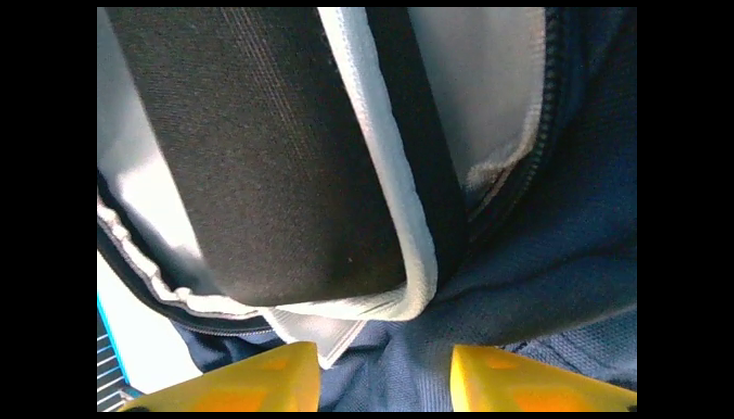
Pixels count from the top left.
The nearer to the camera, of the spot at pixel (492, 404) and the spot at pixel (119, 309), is the spot at pixel (492, 404).
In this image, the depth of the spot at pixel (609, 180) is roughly 8cm.
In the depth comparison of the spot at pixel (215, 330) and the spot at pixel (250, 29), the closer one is the spot at pixel (250, 29).
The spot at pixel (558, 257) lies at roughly 8cm from the camera.
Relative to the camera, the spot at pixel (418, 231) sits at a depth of 8cm.
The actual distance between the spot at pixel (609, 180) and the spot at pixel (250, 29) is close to 7cm.
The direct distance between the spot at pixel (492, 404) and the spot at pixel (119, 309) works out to 61cm.
